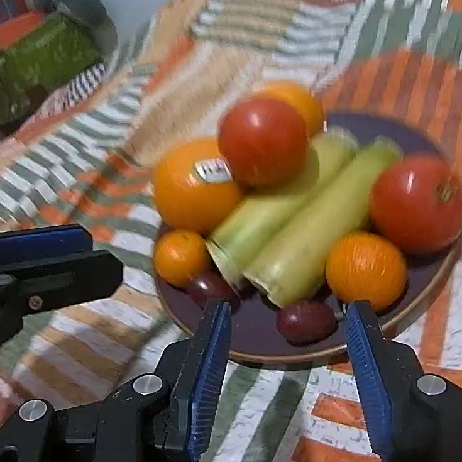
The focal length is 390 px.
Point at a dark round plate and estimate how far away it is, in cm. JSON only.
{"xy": [256, 339], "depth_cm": 18.8}
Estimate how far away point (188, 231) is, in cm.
22.9
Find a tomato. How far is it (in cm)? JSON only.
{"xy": [417, 200], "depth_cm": 16.6}
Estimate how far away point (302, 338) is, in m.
0.173
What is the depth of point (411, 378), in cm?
8.2
